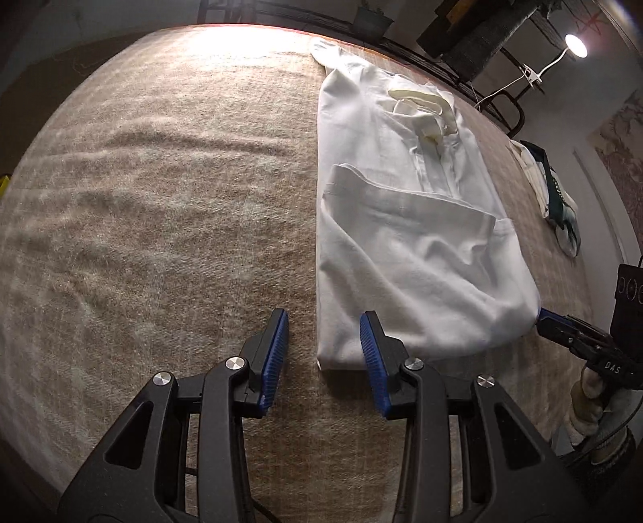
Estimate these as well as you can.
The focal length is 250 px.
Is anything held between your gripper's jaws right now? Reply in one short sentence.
No, the jaws are open and not holding anything.

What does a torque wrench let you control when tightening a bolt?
How much turning force is applied

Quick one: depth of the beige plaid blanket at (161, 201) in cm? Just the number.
12.8

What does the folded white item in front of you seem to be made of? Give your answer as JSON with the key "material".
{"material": "fabric"}

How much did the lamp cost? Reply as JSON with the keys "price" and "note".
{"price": null, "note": "The photo can't show what the lamp cost."}

